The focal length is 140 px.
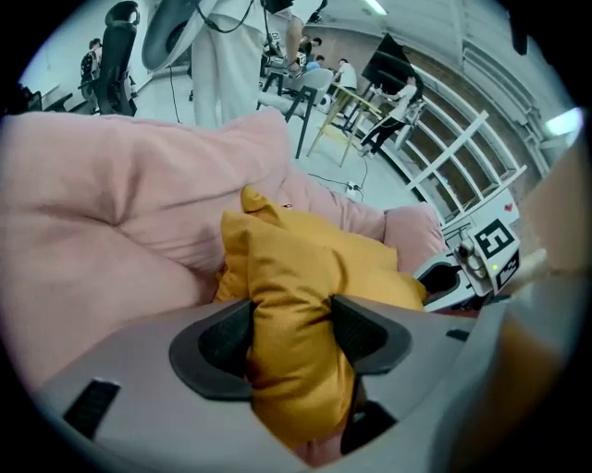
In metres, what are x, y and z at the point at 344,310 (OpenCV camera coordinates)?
(0.030, 0.046, 0.073)

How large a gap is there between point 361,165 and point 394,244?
1.76 meters

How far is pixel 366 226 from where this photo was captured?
0.41m

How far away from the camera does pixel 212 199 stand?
0.13 m

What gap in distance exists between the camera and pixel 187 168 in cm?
10.2

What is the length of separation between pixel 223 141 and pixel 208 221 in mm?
105

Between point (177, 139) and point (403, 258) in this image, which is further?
point (403, 258)

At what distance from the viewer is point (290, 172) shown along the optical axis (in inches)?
15.01

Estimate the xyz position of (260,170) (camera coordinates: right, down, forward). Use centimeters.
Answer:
(-5.2, -9.8, 20.6)

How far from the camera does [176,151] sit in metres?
0.09

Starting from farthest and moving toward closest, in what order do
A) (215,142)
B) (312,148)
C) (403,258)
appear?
(312,148) → (403,258) → (215,142)

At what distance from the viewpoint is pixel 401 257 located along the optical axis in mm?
307

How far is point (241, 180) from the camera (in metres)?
0.17

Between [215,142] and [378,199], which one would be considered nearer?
[215,142]

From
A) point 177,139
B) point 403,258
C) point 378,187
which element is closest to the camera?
point 177,139

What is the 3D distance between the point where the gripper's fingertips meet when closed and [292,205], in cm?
28.7

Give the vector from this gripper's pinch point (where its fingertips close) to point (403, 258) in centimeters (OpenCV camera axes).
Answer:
(27.6, 1.3, 19.2)

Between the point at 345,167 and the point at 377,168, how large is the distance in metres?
0.84

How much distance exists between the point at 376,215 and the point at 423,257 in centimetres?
20.0

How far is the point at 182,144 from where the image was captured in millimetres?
96

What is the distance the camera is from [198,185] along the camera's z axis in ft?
0.38

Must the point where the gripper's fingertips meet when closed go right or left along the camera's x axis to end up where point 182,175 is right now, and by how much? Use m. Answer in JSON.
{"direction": "left", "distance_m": 0.106}

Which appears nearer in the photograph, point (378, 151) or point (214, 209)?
point (214, 209)

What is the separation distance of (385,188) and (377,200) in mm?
427

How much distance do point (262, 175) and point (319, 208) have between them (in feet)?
0.79

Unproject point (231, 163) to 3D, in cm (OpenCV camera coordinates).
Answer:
(-7.7, -8.7, 15.5)
